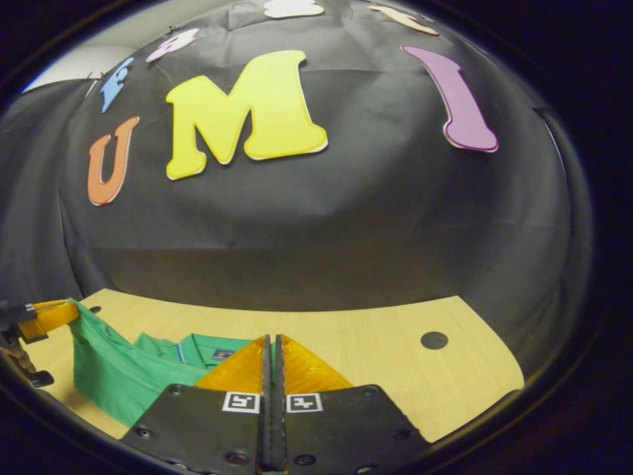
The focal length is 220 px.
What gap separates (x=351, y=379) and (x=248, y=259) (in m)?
0.304

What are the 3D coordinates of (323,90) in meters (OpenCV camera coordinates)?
(0.031, -0.308, 0.303)

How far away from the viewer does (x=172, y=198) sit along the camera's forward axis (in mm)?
362

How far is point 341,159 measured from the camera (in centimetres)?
33.2

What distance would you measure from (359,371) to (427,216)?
315 millimetres

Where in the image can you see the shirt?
(117, 370)

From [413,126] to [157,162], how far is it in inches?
21.01

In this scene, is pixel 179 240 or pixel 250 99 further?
pixel 179 240

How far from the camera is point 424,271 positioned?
1.301 feet

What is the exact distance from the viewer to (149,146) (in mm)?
339

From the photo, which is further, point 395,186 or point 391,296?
point 391,296

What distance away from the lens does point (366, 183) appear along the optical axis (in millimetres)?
337

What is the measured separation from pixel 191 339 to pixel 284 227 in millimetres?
296

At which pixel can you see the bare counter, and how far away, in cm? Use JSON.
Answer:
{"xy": [379, 349], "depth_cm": 30.2}

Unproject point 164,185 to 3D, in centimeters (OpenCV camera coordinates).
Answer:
(-32.1, -13.5, 35.7)

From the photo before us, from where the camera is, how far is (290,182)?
34.8 centimetres

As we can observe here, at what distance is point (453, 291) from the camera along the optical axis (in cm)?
42.5

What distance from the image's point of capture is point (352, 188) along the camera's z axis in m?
0.341

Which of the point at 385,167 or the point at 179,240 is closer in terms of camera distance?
the point at 385,167
